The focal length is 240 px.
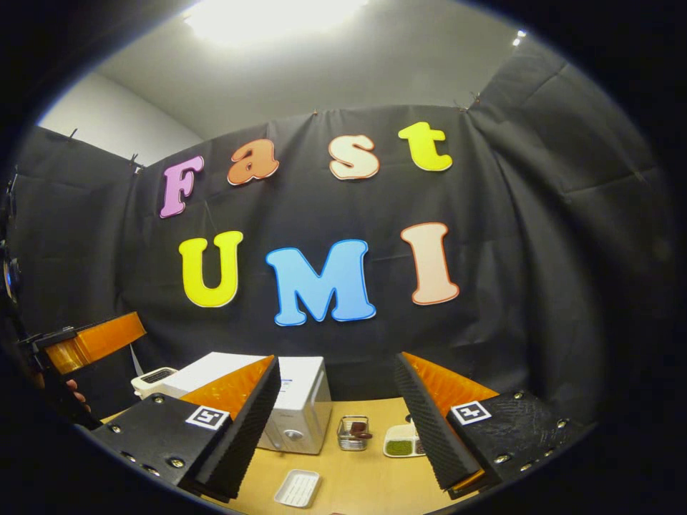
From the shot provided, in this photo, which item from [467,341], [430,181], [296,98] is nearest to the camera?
[467,341]

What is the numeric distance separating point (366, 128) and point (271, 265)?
733 millimetres

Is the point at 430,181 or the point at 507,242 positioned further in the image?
the point at 430,181

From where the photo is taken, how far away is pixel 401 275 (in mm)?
739

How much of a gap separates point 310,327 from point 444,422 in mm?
710

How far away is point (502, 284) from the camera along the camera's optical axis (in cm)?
66.4

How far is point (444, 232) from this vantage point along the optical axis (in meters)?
0.745

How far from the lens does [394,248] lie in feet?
2.473

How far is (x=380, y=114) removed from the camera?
0.829 meters

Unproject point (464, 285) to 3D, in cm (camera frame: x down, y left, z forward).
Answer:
(10.7, -41.8, 70.7)

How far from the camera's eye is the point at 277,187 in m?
0.772

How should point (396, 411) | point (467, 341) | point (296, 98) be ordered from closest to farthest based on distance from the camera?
point (396, 411), point (467, 341), point (296, 98)

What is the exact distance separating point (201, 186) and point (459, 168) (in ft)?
3.440

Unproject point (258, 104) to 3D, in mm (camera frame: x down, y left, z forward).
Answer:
(-1635, 763, 1572)

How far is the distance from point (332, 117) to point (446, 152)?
1.679 ft

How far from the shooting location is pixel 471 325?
0.679 meters

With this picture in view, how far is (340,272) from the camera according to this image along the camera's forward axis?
75.0 cm

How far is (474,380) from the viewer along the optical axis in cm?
63.5

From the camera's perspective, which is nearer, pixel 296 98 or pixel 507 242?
pixel 507 242

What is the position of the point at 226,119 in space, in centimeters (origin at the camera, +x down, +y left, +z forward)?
(-159.0, 115.0, 168.8)

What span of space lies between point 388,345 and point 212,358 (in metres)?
0.584

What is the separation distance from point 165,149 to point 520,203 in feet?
8.531
